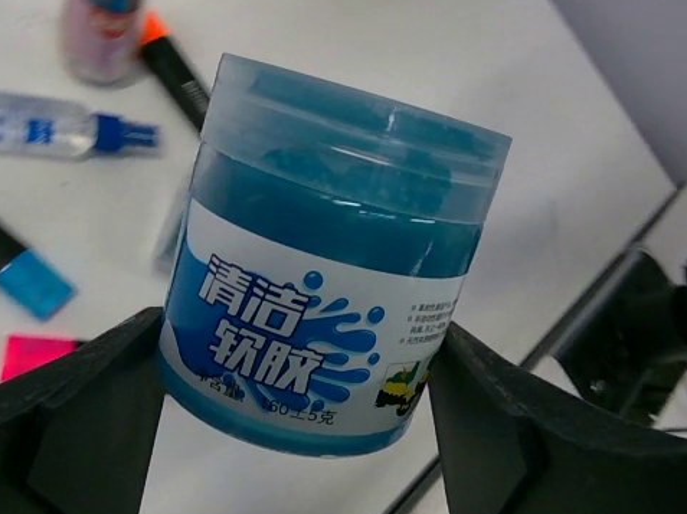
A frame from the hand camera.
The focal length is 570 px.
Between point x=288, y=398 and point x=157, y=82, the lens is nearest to point x=288, y=398.
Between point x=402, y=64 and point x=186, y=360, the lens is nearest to point x=186, y=360.
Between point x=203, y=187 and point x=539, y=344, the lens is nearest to point x=203, y=187.
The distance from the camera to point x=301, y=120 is 4 in.
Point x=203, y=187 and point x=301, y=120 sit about 1 in from each other.
